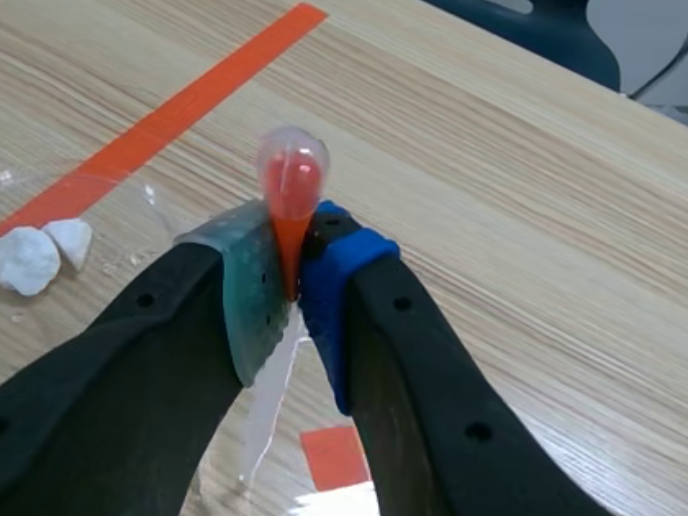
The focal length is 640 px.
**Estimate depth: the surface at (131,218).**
26.6 cm

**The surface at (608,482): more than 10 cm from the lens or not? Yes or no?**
yes

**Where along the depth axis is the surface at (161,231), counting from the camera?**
26.5 cm

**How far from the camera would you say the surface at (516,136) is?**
35.1 cm

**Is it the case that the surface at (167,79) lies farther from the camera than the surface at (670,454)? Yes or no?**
yes

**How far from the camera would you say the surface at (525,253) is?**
30.0 cm

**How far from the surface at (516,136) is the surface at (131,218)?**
20.9 cm

